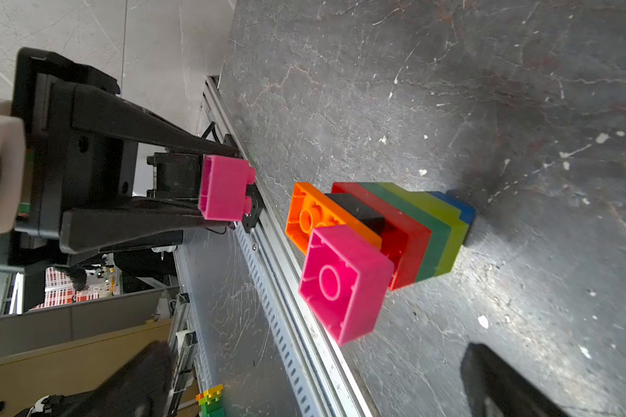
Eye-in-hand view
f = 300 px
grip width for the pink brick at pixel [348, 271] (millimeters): 38
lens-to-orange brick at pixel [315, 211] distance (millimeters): 167
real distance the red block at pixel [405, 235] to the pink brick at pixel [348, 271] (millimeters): 49
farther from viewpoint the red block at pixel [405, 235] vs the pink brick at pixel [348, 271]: red block
